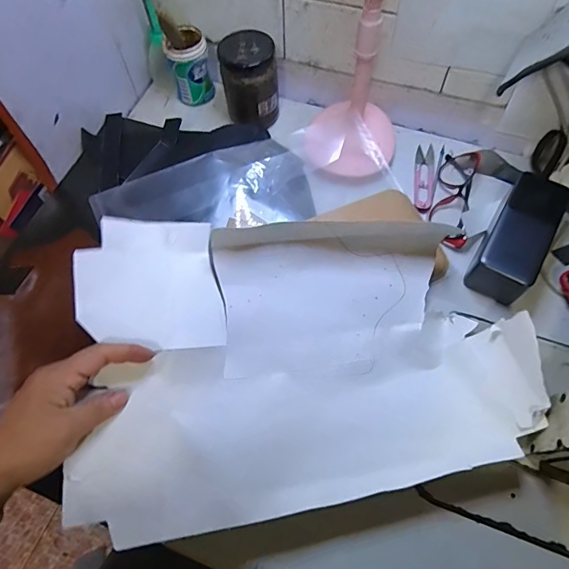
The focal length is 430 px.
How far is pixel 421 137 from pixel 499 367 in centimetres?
30.4

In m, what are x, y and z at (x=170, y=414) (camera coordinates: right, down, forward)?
(-0.093, 0.106, 0.349)

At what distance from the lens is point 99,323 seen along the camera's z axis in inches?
13.36

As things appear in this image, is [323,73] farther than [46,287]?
Yes

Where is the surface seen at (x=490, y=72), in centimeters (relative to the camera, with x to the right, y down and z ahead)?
(22.9, -23.6, 47.3)

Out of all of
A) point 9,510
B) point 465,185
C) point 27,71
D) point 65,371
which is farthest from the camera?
point 9,510

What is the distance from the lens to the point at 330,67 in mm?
537

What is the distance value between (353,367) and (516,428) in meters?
0.144

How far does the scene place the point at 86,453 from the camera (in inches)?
12.64

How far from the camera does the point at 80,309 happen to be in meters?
0.334

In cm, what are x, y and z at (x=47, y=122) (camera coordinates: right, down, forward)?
(-25.9, -17.7, 46.4)

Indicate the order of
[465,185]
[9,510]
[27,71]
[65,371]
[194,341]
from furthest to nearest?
1. [9,510]
2. [465,185]
3. [27,71]
4. [194,341]
5. [65,371]

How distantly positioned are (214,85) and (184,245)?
0.294m

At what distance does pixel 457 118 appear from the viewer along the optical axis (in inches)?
20.82

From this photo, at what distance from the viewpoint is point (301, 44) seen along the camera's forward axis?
526mm

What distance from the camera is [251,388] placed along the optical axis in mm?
376

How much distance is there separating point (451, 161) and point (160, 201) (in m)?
0.348

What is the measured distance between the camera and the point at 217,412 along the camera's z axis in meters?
0.360

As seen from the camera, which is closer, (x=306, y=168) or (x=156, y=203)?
(x=156, y=203)

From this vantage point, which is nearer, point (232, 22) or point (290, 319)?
point (290, 319)

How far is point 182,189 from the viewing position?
44.4cm

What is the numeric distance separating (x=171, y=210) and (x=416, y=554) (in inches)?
14.98

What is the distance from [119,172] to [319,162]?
0.234 metres
